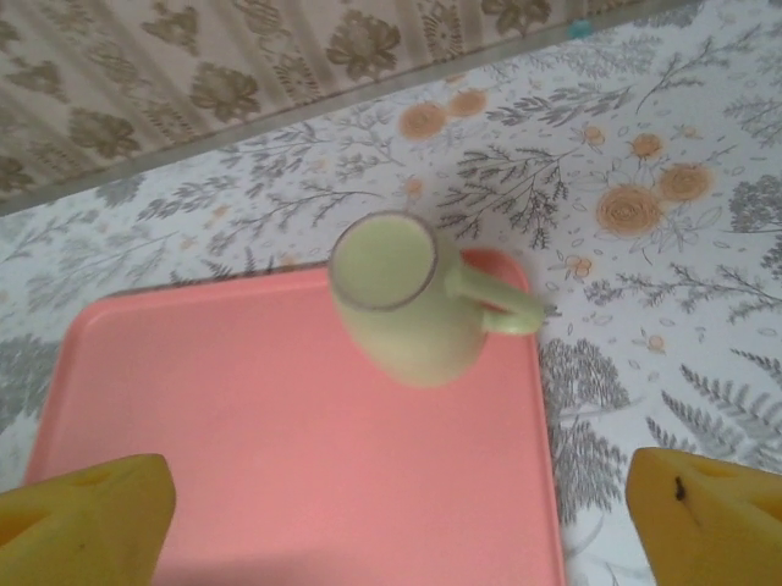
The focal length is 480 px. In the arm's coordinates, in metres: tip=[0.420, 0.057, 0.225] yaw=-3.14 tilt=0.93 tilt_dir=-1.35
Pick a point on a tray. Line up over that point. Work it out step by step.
Tray: pixel (244, 464)
Spot straight below the gripper: (499, 506)
Error right in the picture: about -0.167 m
Error up in the picture: about 0.029 m
Picture right, in the arm's axes = (cos(yaw), sin(yaw)) = (cos(-3.14), sin(-3.14)) = (-1.000, -0.002)
Picture up, in the arm's axes = (-sin(yaw), cos(yaw)) = (0.002, -1.000)
Move = error right * picture right + error up * picture up = -0.167 * (-1.000, -0.002) + 0.029 * (0.002, -1.000) = (0.167, -0.029) m
New position = tip + move = (0.420, 0.057) + (0.167, -0.029) = (0.587, 0.028) m
Distance to move = sqrt(0.167^2 + (-0.029)^2) = 0.169 m
Lined up to begin with (within 0.02 m)? 0.169 >= 0.02, so no
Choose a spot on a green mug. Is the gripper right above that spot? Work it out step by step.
Green mug: pixel (397, 305)
Spot straight below the gripper: (499, 506)
Error right in the picture: about -0.028 m
Error up in the picture: about 0.083 m
Picture right, in the arm's axes = (cos(yaw), sin(yaw)) = (cos(-3.14), sin(-3.14)) = (-1.000, -0.002)
Picture up, in the arm's axes = (-sin(yaw), cos(yaw)) = (0.002, -1.000)
Move = error right * picture right + error up * picture up = -0.028 * (-1.000, -0.002) + 0.083 * (0.002, -1.000) = (0.028, -0.083) m
New position = tip + move = (0.420, 0.057) + (0.028, -0.083) = (0.448, -0.026) m
Distance to move = sqrt(0.028^2 + (-0.083)^2) = 0.088 m
Lined up (within 0.02 m)? 0.088 >= 0.02, so no
